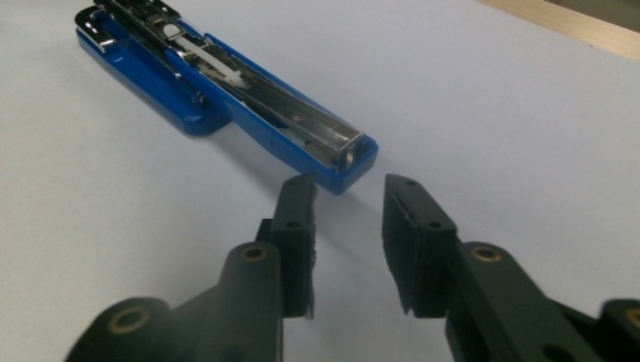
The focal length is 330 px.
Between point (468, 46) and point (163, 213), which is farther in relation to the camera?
point (468, 46)

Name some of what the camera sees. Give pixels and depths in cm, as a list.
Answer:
- stapler (225, 91): 14.2 cm

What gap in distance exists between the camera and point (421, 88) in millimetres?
198

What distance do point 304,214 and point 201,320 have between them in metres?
0.031

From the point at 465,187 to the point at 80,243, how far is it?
169 millimetres

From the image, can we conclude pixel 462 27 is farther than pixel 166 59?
Yes

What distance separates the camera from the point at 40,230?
13.5cm

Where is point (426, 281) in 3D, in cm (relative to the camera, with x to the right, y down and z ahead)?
(2.5, 2.3, 7.5)

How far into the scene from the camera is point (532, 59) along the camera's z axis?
0.222 m

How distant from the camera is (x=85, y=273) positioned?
125 millimetres

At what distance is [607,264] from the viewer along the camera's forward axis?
0.135 meters

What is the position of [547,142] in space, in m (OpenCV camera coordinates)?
(0.123, -0.020, 0.176)

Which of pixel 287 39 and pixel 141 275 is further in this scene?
pixel 287 39

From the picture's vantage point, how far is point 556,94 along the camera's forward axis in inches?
7.88

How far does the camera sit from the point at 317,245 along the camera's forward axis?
13.6 centimetres

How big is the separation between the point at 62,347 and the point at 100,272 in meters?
0.026

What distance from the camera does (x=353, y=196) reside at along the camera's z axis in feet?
0.493

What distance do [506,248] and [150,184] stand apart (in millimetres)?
159
